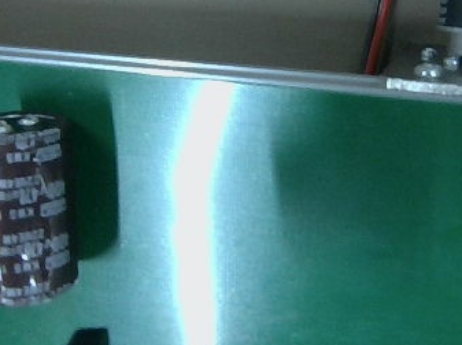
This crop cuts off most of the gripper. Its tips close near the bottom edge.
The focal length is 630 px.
Next target the capacitor: what gripper-frame move gets the fingertips there? Reply in plain English.

Roughly 0.080m left, 0.036m up and 0.026m forward.

